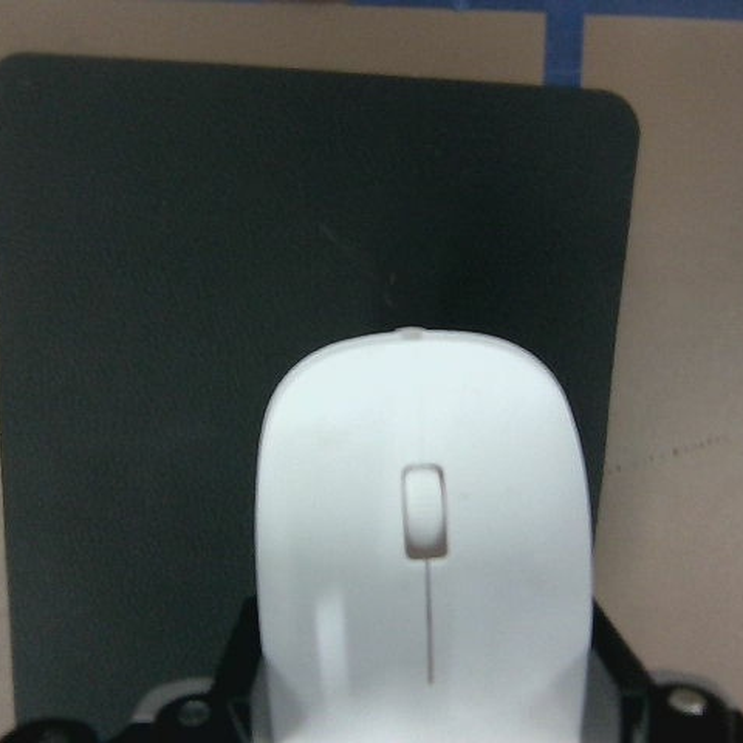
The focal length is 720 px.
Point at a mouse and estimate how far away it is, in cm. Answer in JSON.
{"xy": [424, 506], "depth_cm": 12.2}
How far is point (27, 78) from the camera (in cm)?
17.6
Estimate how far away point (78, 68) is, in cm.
17.7
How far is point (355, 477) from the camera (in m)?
0.122
